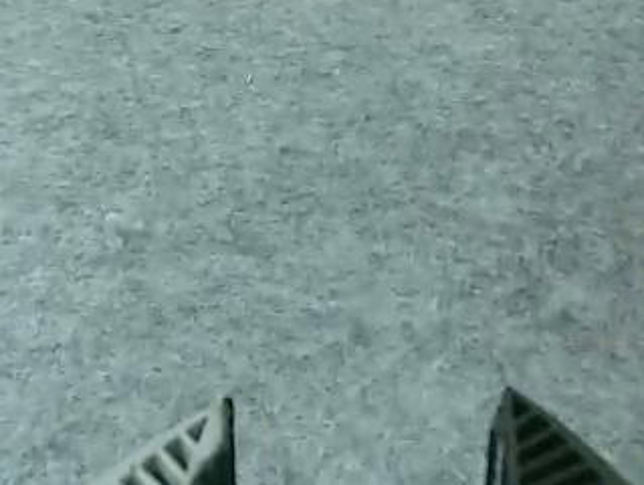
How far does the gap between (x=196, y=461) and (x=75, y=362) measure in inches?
7.16

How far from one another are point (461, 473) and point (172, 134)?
7.13 inches

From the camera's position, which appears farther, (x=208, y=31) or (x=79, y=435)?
(x=208, y=31)

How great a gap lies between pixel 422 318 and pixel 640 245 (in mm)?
81

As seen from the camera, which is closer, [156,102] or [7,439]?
[7,439]

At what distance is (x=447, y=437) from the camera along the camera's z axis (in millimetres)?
255

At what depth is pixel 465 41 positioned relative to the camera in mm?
394

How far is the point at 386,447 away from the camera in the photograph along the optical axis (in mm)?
255

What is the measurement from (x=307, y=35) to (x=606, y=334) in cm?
19.5

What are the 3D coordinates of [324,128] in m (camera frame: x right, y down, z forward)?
(0.001, -0.044, 0.356)

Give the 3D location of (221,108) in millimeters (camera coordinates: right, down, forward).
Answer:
(-41, -54, 369)

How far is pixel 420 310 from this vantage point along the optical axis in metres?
0.29

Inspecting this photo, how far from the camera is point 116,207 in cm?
33.1

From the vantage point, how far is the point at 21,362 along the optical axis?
28.5 centimetres

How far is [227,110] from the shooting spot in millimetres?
367

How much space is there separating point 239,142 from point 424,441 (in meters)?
0.15

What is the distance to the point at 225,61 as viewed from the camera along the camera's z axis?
1.282 feet

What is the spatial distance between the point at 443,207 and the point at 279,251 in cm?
6.1

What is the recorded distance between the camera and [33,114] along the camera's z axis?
37.3 cm

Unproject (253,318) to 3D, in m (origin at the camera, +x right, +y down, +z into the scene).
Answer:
(-0.022, 0.024, 0.291)
